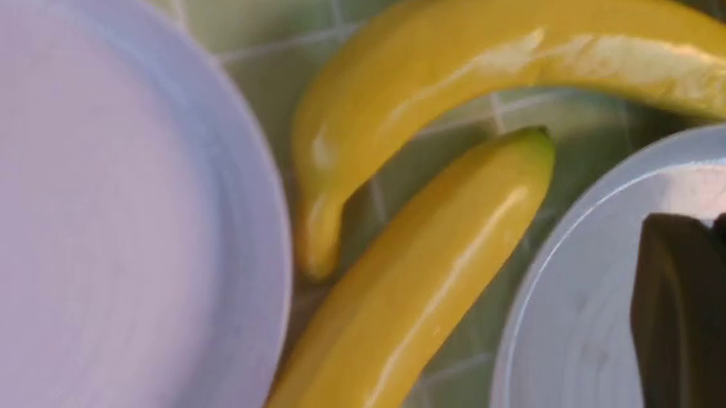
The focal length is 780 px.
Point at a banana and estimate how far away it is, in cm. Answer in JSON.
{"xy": [388, 317], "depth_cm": 21.9}
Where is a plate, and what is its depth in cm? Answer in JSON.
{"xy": [147, 246], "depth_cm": 23.1}
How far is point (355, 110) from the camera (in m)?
0.218
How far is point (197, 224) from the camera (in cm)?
23.3
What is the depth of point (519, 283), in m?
0.269
